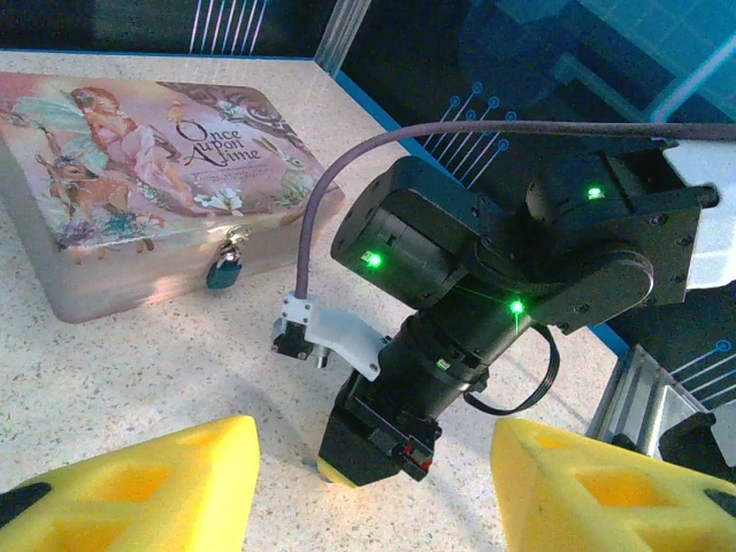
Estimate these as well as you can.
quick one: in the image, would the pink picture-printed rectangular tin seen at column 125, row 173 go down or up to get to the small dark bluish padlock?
Down
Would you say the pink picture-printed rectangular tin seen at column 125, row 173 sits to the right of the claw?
Nope
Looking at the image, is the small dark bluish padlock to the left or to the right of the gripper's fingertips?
Left
